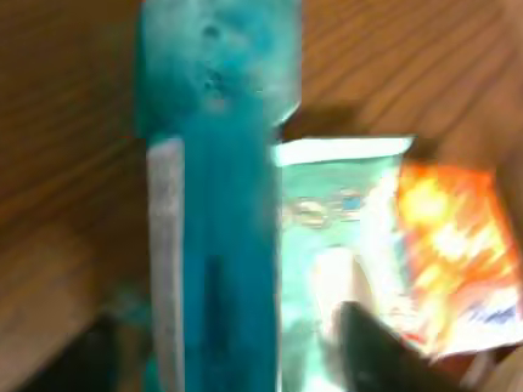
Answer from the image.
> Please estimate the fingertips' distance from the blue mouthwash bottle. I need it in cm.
7
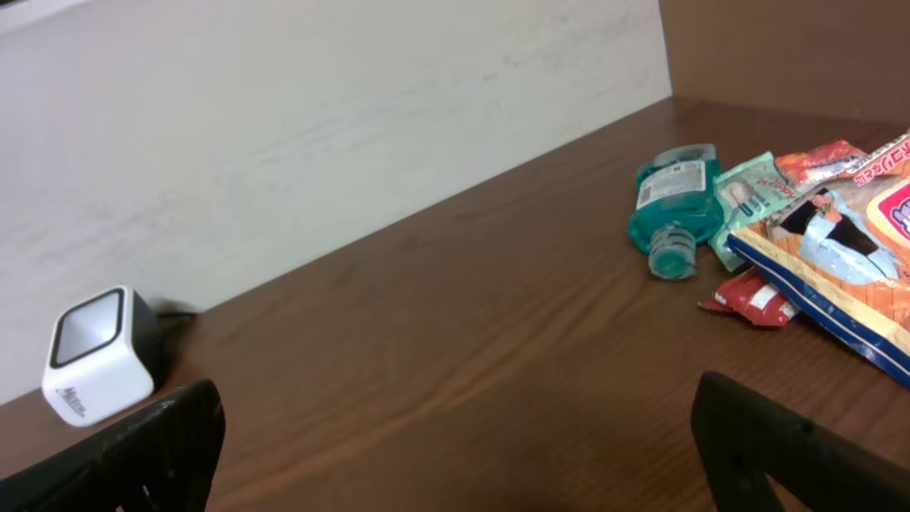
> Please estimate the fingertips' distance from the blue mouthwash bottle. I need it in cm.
34
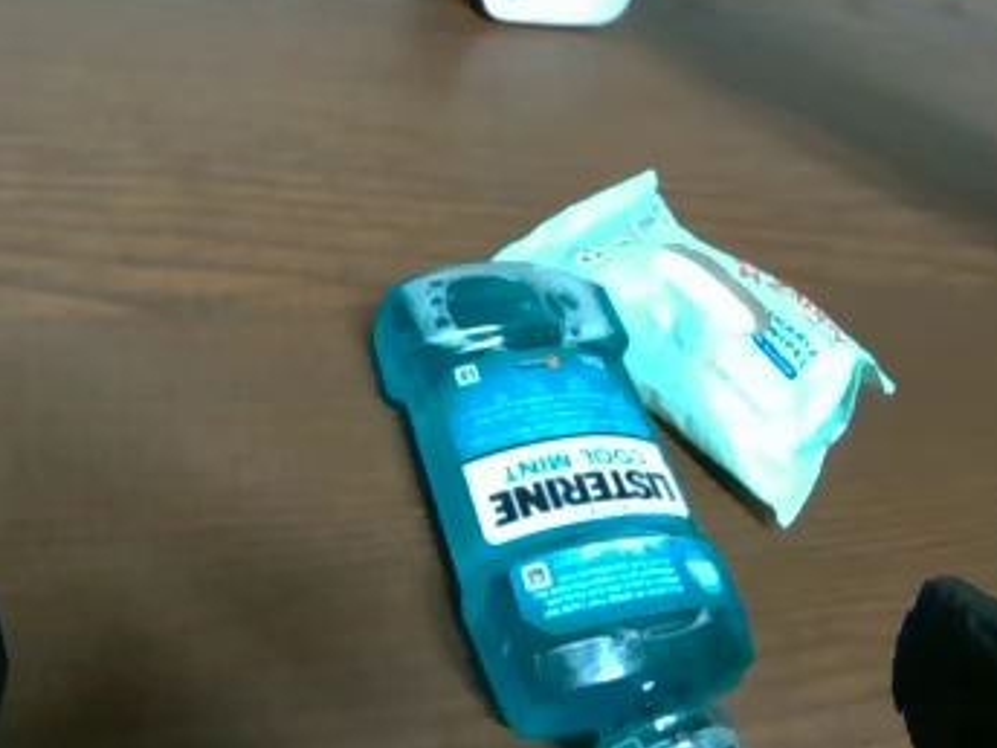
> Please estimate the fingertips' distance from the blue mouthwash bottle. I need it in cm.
13
